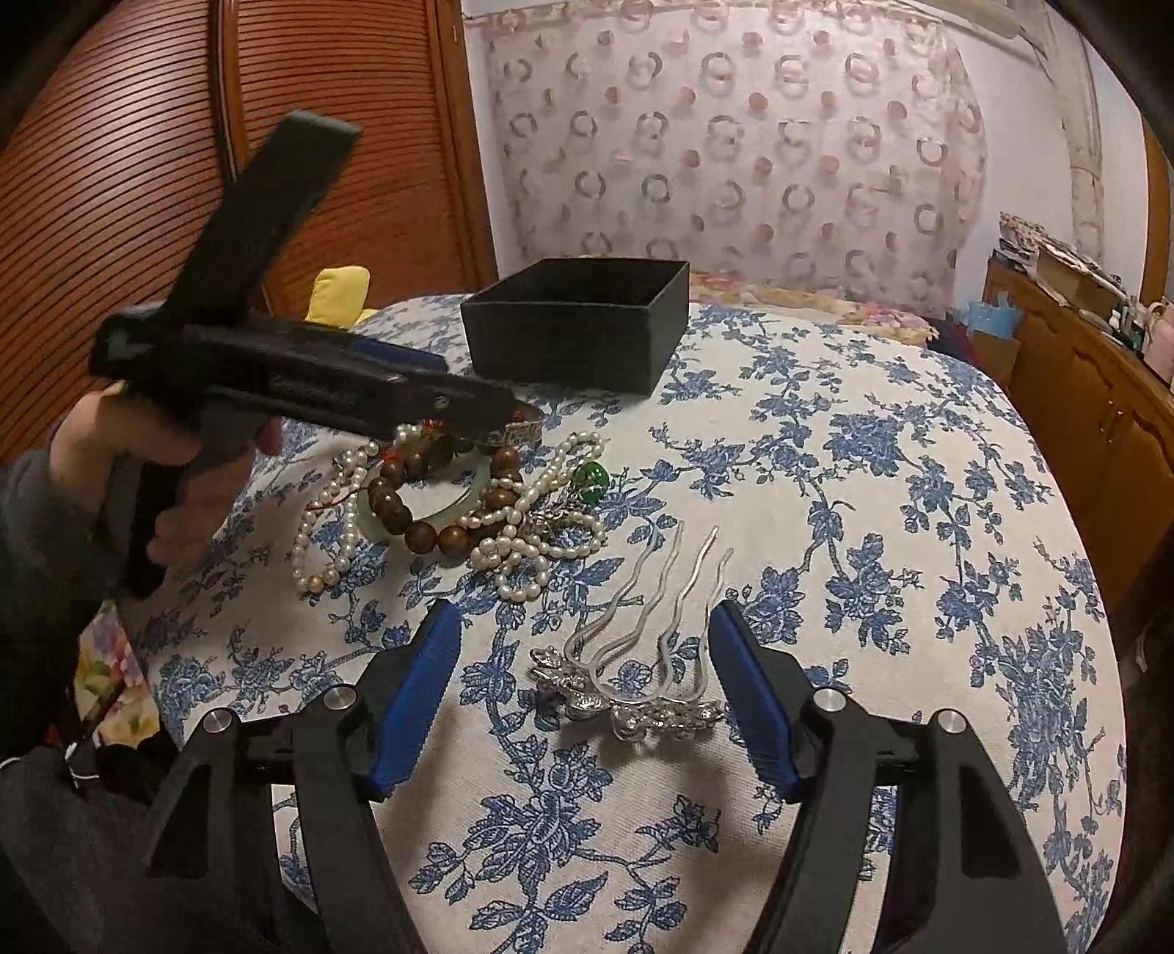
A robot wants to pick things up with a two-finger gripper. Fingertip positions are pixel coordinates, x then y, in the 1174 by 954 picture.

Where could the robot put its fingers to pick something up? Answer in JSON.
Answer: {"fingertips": [[599, 779], [637, 632]]}

